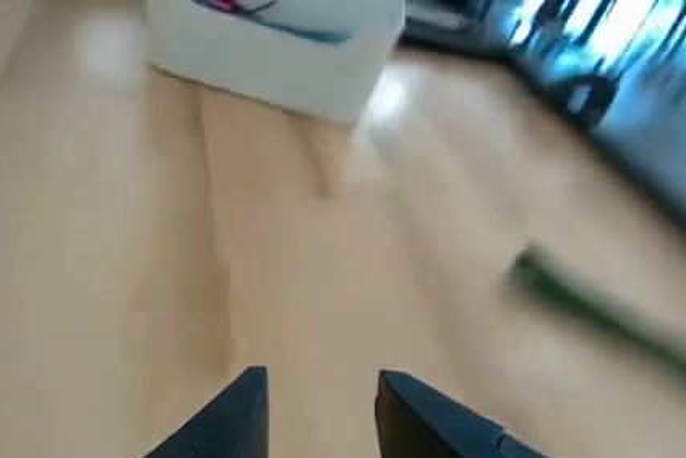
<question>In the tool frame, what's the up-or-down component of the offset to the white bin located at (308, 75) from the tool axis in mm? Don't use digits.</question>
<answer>Up seventy-two millimetres.</answer>
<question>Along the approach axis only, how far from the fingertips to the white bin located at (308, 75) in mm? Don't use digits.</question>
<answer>Three hundred twenty-five millimetres.</answer>
